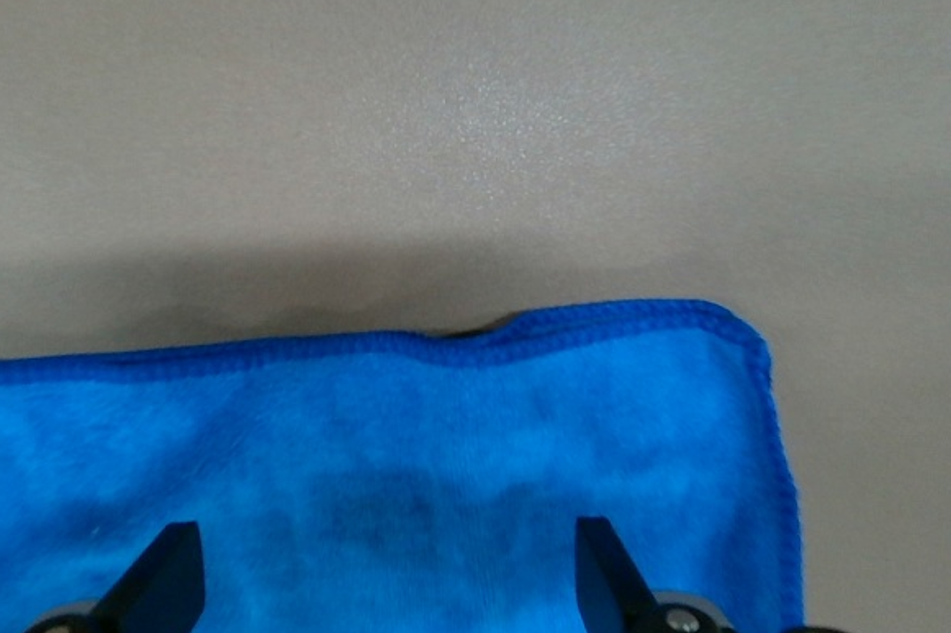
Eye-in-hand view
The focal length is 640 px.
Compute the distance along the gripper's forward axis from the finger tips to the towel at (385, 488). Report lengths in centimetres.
1.1 centimetres
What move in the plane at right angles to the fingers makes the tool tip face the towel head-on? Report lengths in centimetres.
0.2 centimetres to the left, then 0.7 centimetres up
